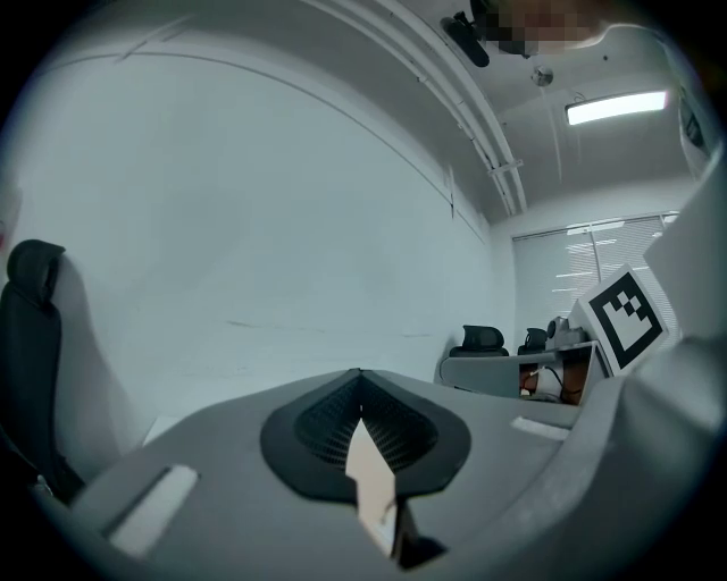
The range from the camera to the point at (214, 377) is 36.4 cm.
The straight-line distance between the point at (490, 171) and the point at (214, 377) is 256.1 cm.
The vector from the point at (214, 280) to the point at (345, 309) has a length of 44.9 cm.
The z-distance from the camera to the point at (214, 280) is 39.5 cm.
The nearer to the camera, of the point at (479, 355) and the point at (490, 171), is the point at (479, 355).
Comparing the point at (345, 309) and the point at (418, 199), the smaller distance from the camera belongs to the point at (345, 309).
